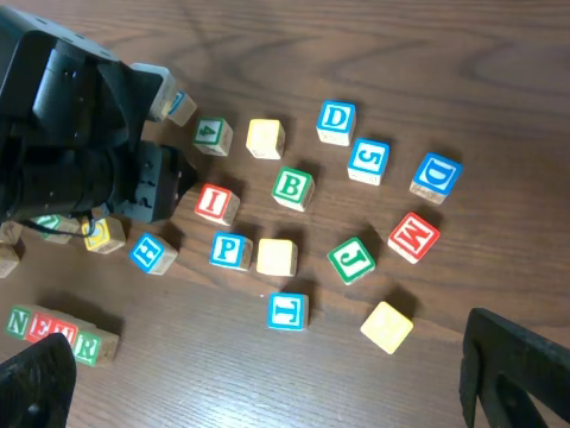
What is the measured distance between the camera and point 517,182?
347mm

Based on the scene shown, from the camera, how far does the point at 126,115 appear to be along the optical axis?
0.871 ft

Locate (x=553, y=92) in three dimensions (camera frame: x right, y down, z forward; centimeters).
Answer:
(23.8, -10.8, 35.9)

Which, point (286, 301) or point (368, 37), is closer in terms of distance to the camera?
point (286, 301)

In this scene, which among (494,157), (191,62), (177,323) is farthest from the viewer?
(191,62)

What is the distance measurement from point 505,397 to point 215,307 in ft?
1.042

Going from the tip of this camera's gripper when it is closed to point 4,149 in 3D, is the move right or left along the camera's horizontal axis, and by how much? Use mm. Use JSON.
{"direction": "left", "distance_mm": 151}

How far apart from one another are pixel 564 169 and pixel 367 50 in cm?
21.0

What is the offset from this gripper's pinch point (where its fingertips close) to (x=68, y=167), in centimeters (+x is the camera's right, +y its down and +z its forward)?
(-13.9, -6.6, 15.4)

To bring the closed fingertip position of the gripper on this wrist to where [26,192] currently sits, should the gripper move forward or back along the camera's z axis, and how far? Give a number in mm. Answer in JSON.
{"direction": "forward", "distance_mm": 128}

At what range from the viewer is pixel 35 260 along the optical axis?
0.433 m

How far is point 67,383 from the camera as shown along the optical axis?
0.293 ft

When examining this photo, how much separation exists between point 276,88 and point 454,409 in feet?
1.120

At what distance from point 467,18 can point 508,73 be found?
0.071 m

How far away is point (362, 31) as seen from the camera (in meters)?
0.412

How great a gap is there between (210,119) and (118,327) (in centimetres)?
23.9

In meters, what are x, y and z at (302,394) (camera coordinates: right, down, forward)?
(0.015, 0.159, 0.342)

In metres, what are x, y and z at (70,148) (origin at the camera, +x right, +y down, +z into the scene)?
(-0.147, -0.045, 0.252)

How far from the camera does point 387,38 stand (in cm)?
40.5

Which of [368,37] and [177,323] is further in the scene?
[368,37]

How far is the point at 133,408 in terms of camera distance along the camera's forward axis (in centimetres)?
37.0

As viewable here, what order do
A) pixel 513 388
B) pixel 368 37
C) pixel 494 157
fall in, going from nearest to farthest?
pixel 513 388, pixel 494 157, pixel 368 37

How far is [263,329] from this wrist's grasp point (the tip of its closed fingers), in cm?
27.8

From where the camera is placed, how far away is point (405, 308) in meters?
0.342

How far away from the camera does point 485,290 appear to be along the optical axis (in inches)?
13.10

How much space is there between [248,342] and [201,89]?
28.3cm

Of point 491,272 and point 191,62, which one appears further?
point 191,62
